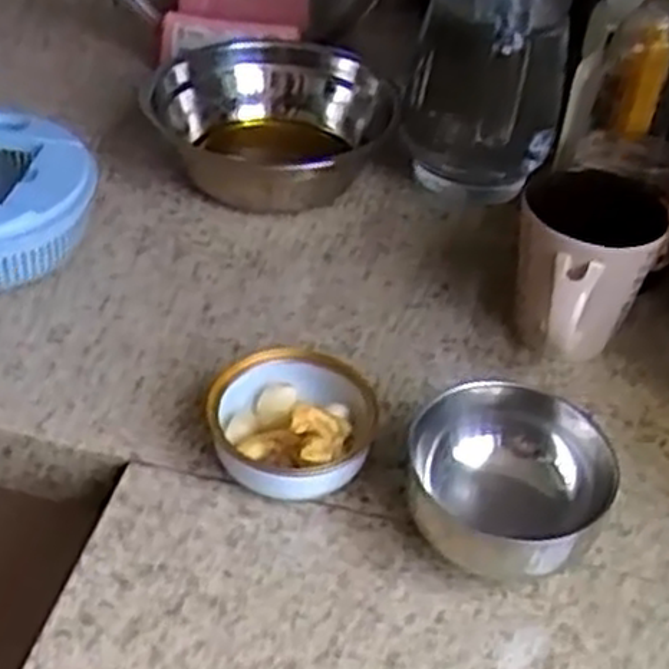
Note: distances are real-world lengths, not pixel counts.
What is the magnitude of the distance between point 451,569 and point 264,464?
12.0 centimetres

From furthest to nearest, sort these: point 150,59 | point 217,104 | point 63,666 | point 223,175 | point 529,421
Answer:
point 150,59 > point 217,104 > point 223,175 > point 529,421 > point 63,666

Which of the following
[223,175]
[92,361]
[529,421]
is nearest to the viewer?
[529,421]

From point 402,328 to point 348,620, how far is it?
0.248 metres

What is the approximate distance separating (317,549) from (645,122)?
397 mm

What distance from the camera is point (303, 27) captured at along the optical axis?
93.4 centimetres

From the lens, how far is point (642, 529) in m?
0.598

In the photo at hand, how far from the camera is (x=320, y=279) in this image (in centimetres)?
76.7

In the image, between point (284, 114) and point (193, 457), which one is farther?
point (284, 114)

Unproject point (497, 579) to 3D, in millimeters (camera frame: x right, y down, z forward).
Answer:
(88, 131, 554)

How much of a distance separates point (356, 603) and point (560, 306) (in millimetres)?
232

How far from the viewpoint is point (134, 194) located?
2.696ft

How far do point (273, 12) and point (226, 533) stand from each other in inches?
21.81

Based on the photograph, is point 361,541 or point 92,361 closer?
point 361,541

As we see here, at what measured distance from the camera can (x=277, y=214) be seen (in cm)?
81.7

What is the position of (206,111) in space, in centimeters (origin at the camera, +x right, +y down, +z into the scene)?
(-11.1, -19.2, 86.3)

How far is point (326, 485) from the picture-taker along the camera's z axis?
0.582 metres

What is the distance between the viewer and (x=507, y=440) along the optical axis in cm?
59.0

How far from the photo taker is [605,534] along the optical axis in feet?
1.939

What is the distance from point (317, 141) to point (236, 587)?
1.506ft

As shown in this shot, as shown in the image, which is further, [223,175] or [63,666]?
[223,175]

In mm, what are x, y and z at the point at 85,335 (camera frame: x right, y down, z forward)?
(-170, 0, 689)

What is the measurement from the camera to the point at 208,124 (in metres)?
0.872
